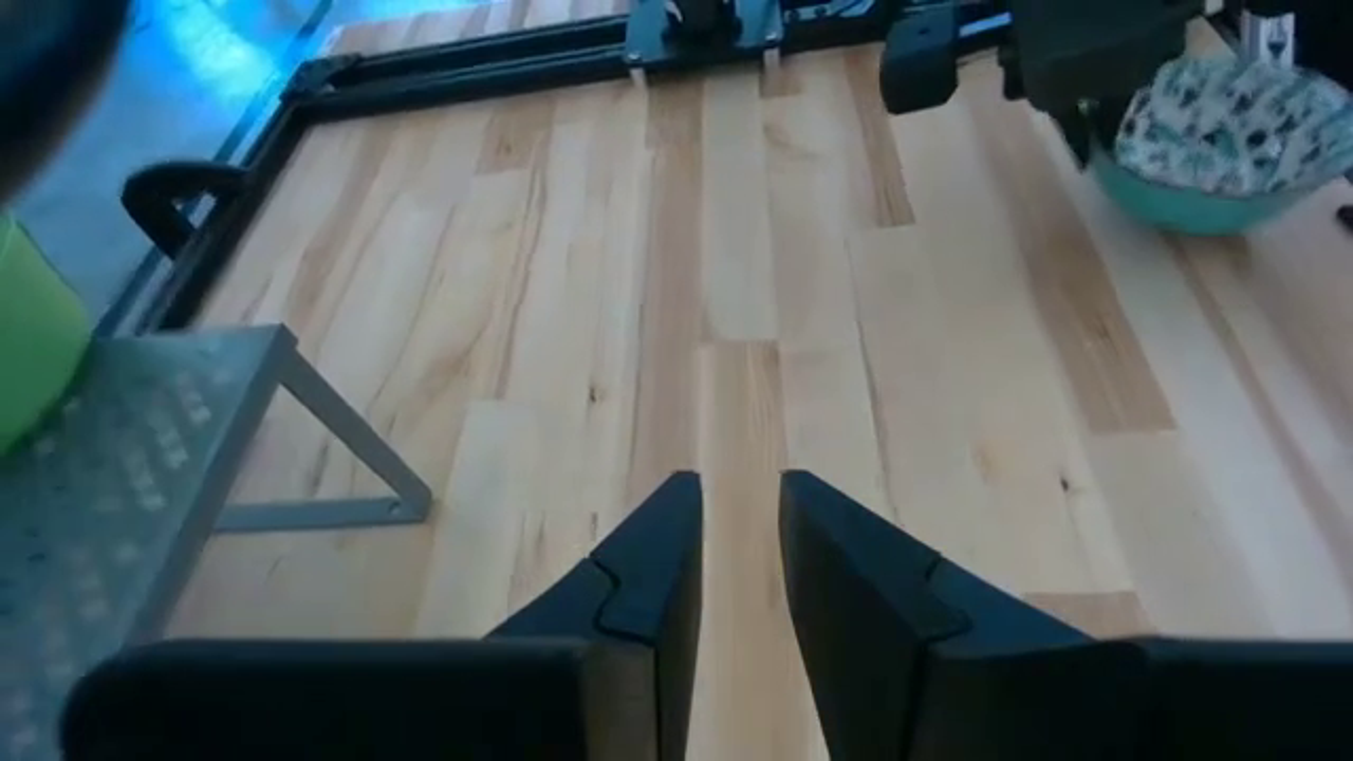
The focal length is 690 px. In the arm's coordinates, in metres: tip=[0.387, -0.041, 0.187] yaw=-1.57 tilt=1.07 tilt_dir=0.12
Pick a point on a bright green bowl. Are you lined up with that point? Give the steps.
Bright green bowl: at (45, 318)
Spot straight below the gripper: below the picture
Gap right in the picture: about -0.240 m
Gap up in the picture: about 0.113 m
Picture right, in the arm's axes = (cos(yaw), sin(yaw)) = (cos(-1.57), sin(-1.57)) = (0.001, -1.000)
Picture up, in the arm's axes = (-sin(yaw), cos(yaw)) = (1.000, 0.001)
Move = gap right * picture right + gap up * picture up = -0.240 * (0.001, -1.000) + 0.113 * (1.000, 0.001) = (0.113, 0.240) m
Target = tip + move = (0.387, -0.041) + (0.113, 0.240) = (0.500, 0.199) m
Distance to move = sqrt(0.113^2 + 0.240^2) = 0.265 m
Lined up (within 0.02 m)? 0.265 >= 0.02, so no
